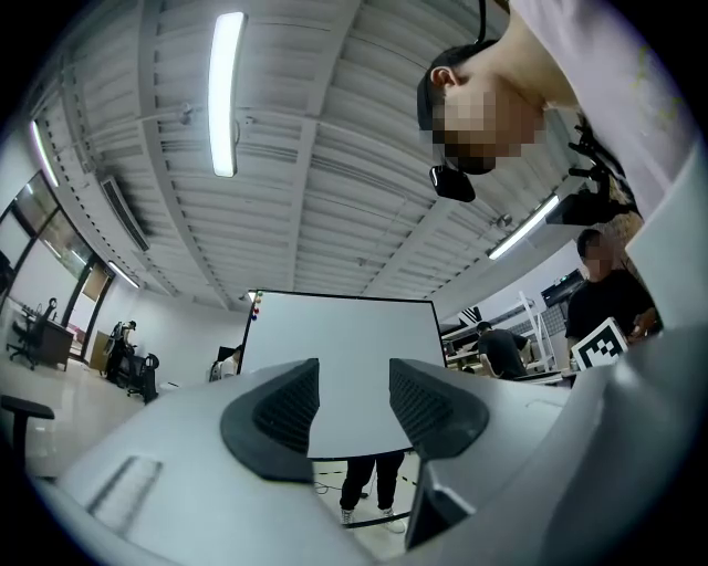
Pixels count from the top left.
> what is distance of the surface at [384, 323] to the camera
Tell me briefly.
It's 1.0 m away.
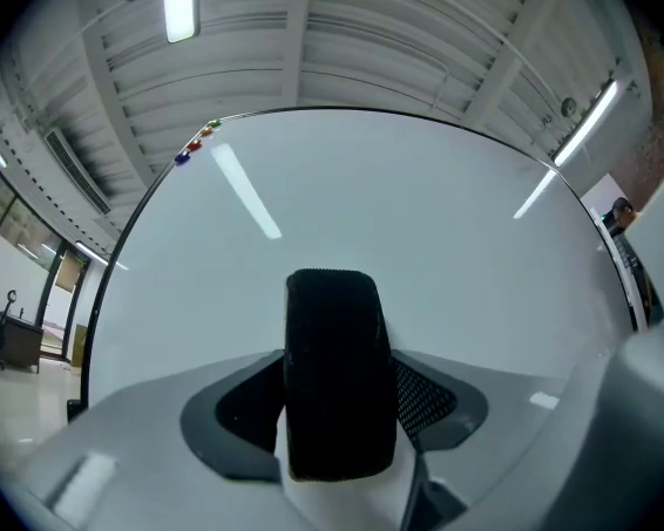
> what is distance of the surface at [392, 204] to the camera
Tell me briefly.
It's 0.2 m away.
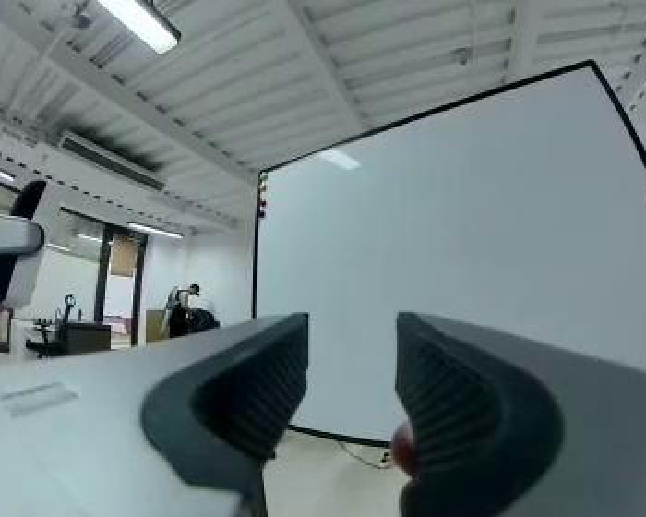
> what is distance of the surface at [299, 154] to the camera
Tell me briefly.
It's 3.3 m away.
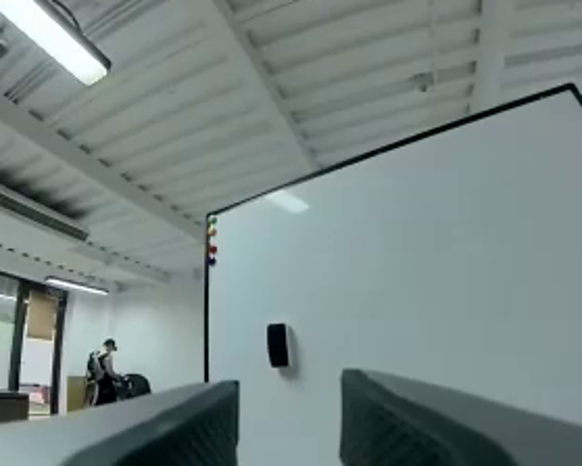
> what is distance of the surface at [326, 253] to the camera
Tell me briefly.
It's 0.8 m away.
